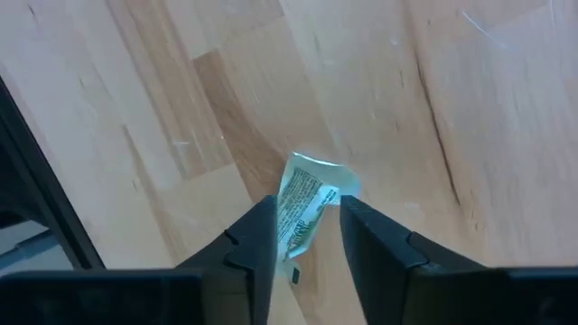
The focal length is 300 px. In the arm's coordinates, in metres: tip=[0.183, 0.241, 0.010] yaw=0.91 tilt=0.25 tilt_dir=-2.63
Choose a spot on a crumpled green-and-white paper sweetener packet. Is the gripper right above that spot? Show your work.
Crumpled green-and-white paper sweetener packet: at (305, 203)
Going straight down, the gripper lands at: (321, 196)
Gap right in the image ~ -0.007 m
Gap up in the image ~ -0.004 m
Image right, in the arm's axes = (cos(yaw), sin(yaw)) = (cos(0.91), sin(0.91)) = (0.614, 0.790)
Image up, in the arm's axes = (-sin(yaw), cos(yaw)) = (-0.790, 0.614)
Move = gap right * image right + gap up * image up = -0.007 * (0.614, 0.790) + (-0.004) * (-0.790, 0.614) = (-0.001, -0.008) m
New position = tip + move = (0.183, 0.241) + (-0.001, -0.008) = (0.182, 0.233) m
Distance to move = sqrt((-0.001)**2 + (-0.008)**2) = 0.008 m
Lined up (within 0.02 m)? 0.008 < 0.02, so yes
